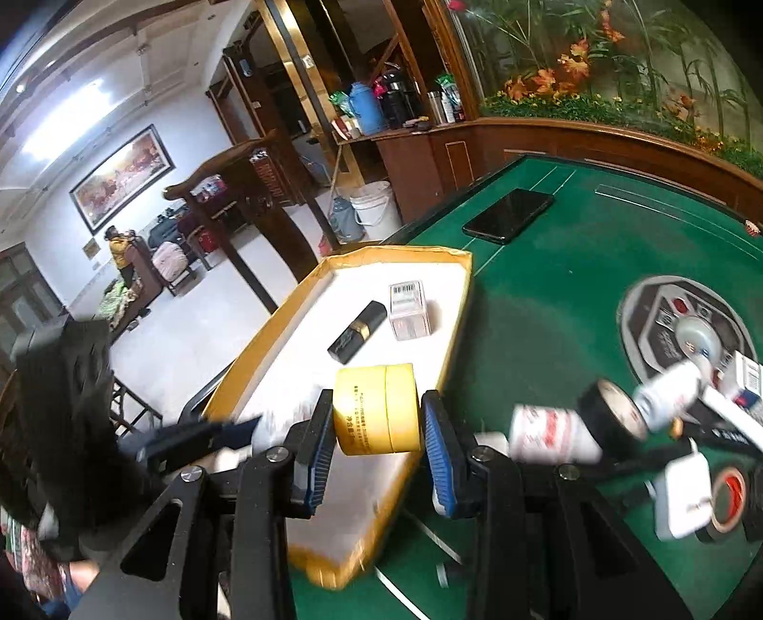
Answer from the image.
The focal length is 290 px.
(1) If something is placed just right of the black phone seen at (510, 215) in the picture, is it on the side of the black phone seen at (510, 215) that faces the black lipstick tube seen at (358, 332)?
Solution: No
(2) Suppose the black tape roll seen at (611, 420) stays put and the black lipstick tube seen at (358, 332) gets nudged toward it. Seen from the camera, does the black lipstick tube seen at (358, 332) slide right or left?
Solution: Right
(3) Suppose a sound pulse were emitted from the camera. Which would it hit later, the black tape roll seen at (611, 420) or the black lipstick tube seen at (358, 332)?
Solution: The black lipstick tube
